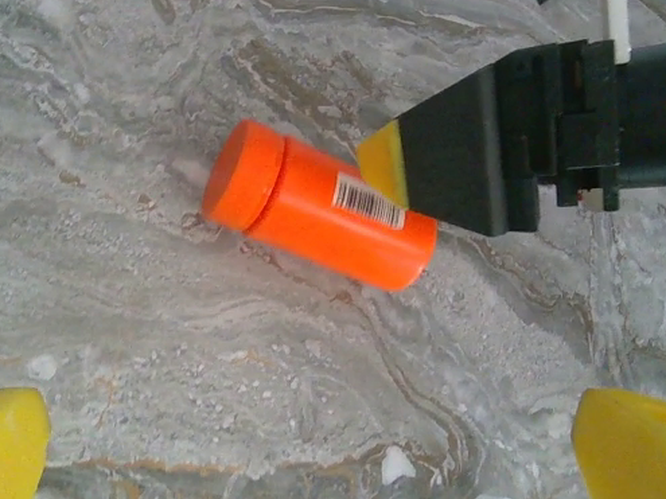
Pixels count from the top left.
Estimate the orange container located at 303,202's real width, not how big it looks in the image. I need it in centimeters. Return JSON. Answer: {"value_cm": 4.9}
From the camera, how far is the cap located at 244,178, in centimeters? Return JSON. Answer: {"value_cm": 22.7}
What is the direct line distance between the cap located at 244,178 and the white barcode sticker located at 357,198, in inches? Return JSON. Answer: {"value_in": 2.1}
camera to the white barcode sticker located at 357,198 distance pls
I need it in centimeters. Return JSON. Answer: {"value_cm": 24.6}
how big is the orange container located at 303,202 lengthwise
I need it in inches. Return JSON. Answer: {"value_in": 4.5}
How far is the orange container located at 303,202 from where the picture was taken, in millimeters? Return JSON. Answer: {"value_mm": 236}
